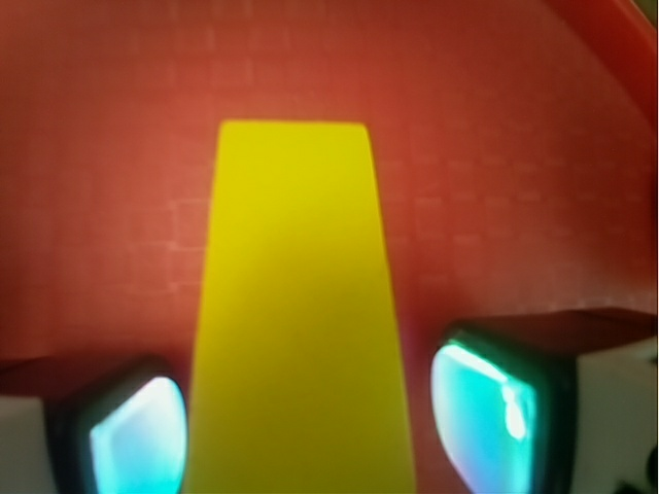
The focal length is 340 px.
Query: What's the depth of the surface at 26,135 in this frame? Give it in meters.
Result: I'd estimate 0.065 m.
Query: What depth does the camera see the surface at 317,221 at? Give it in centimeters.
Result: Around 5.6 cm.
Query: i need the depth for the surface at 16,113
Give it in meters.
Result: It's roughly 0.065 m from the lens.
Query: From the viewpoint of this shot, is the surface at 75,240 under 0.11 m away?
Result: Yes
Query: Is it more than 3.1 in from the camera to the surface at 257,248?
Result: No
